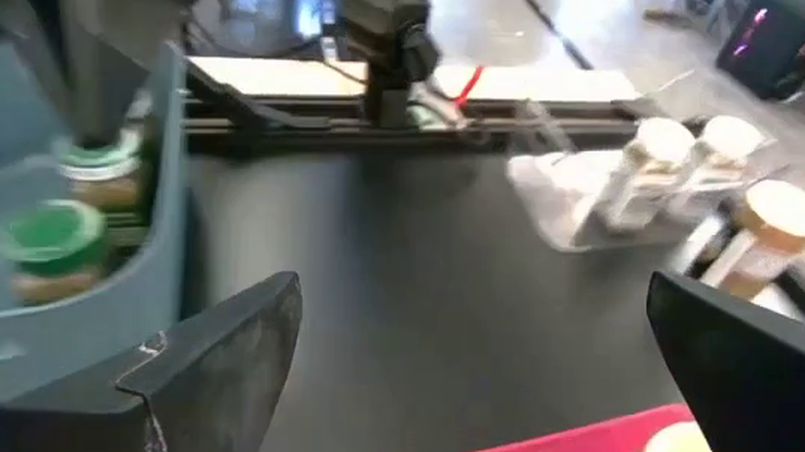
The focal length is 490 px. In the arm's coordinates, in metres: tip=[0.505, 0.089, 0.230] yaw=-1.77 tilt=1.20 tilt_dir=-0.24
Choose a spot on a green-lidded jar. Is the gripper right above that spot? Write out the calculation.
Green-lidded jar: at (51, 235)
Going straight down, the gripper lands: below the image
Error right in the image: about -0.204 m
Error up in the image: about 0.112 m
Image right, in the arm's axes = (cos(yaw), sin(yaw)) = (cos(-1.77), sin(-1.77)) = (-0.198, -0.980)
Image up, in the arm's axes = (-sin(yaw), cos(yaw)) = (0.980, -0.198)
Move = error right * image right + error up * image up = -0.204 * (-0.198, -0.980) + 0.112 * (0.980, -0.198) = (0.150, 0.178) m
Goal = tip + move = (0.505, 0.089) + (0.150, 0.178) = (0.655, 0.267) m
Length of the move = sqrt(0.150^2 + 0.178^2) = 0.233 m
Lined up (within 0.02 m)? 0.233 >= 0.02, so no
